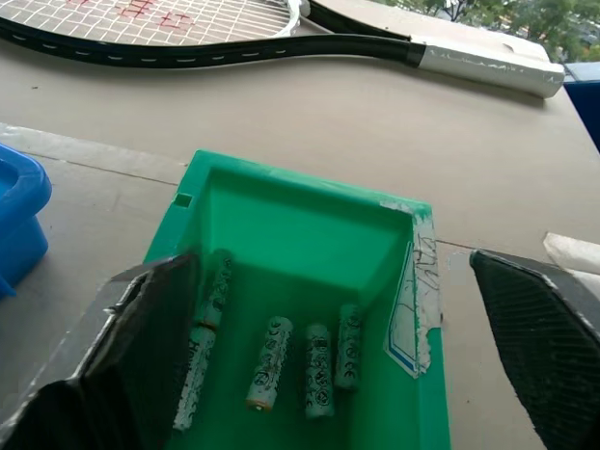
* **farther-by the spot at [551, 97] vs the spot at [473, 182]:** 4.7 inches
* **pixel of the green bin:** [278, 199]
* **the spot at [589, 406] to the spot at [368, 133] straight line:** 11.3 inches
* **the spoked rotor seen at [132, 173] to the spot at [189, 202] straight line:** not in the image
